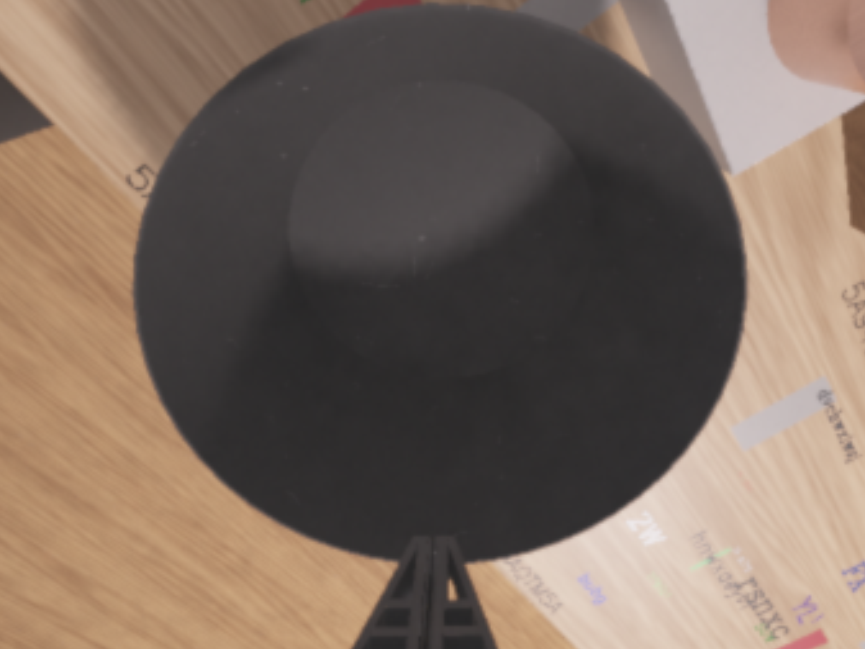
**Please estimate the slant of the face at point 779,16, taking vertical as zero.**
1 deg.

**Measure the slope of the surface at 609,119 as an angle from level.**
73 deg.

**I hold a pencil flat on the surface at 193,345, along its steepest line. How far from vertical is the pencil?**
9 deg.

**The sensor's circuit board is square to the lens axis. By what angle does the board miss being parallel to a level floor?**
25 deg.

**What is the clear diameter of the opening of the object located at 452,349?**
17.0 cm.

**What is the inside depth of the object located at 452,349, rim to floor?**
9.1 cm.

